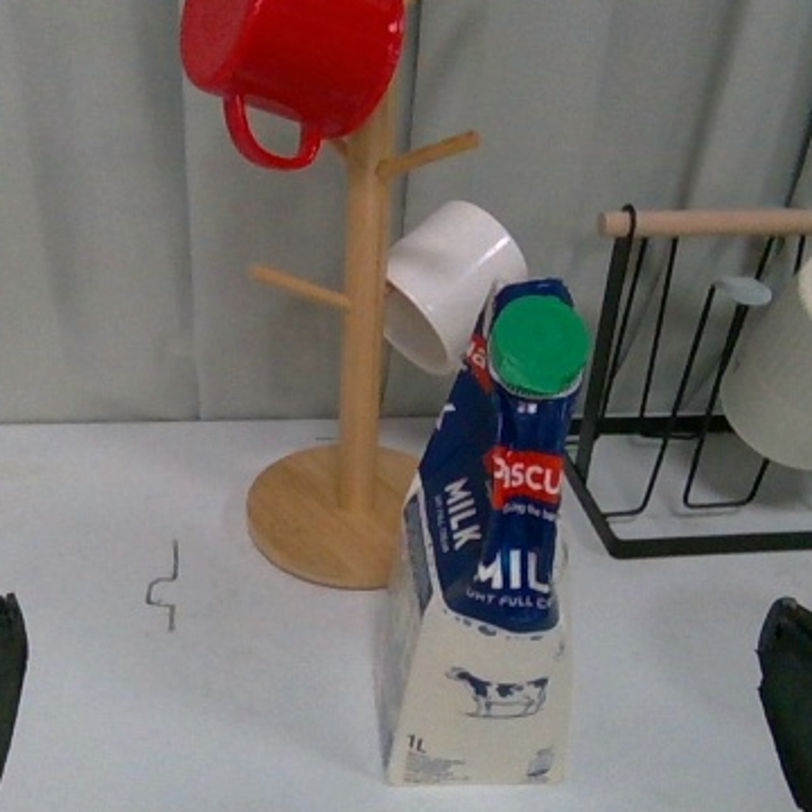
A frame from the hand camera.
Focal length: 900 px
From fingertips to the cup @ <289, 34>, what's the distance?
About 28.9 centimetres from the cup @ <289, 34>.
